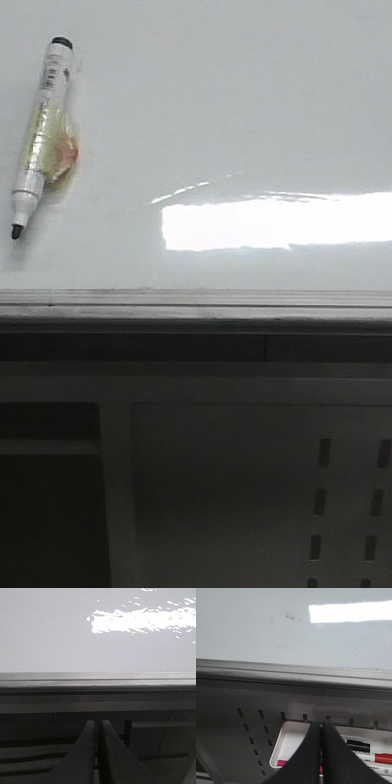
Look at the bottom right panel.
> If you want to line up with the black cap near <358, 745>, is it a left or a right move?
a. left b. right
b
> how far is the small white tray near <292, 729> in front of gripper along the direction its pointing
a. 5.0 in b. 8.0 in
b
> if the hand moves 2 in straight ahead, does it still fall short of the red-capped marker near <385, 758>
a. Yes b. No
a
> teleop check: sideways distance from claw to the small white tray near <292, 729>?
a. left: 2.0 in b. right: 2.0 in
a
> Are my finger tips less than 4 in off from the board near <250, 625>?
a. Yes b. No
b
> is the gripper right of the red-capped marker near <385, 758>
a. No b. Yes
a
